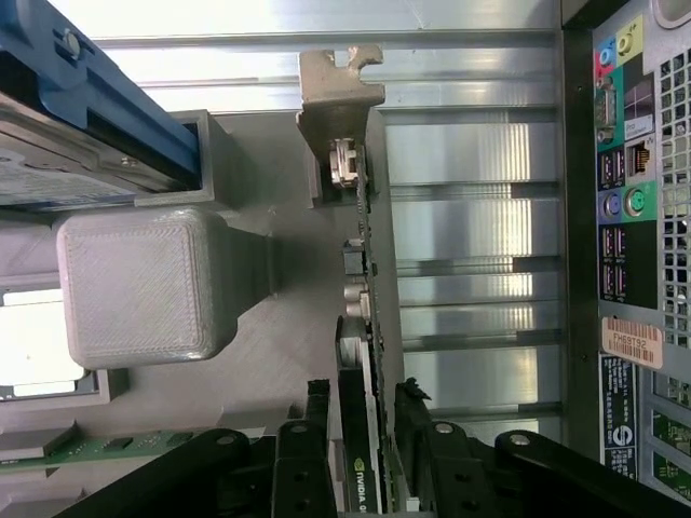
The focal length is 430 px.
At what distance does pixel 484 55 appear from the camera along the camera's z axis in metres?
0.22

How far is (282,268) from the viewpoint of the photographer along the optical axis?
0.711ft

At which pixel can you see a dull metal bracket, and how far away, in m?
[337, 97], 0.095 m

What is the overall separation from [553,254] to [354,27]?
0.16 meters

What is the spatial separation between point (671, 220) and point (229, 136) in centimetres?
19.4

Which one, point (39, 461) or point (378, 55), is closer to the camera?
point (378, 55)

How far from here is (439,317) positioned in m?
0.23

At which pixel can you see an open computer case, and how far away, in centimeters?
(632,216), 18.4 centimeters

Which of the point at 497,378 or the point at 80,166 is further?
the point at 497,378

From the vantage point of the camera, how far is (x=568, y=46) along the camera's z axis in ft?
0.67

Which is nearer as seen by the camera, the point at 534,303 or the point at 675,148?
the point at 675,148

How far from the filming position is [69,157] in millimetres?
115

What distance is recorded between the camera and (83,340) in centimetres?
7.4

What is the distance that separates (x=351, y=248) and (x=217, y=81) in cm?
13.2

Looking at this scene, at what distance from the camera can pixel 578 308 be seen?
209 millimetres

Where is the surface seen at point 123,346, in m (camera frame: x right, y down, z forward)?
(-0.039, 0.015, 0.074)

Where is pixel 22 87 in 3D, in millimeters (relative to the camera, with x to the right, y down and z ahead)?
(-60, -33, 79)

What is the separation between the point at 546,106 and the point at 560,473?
196 mm

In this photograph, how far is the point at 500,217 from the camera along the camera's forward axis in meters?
0.22

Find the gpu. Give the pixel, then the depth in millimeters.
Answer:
(366, 325), 143 millimeters

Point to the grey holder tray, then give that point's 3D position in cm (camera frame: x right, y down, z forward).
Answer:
[293,336], at (-2.6, 3.7, 21.8)
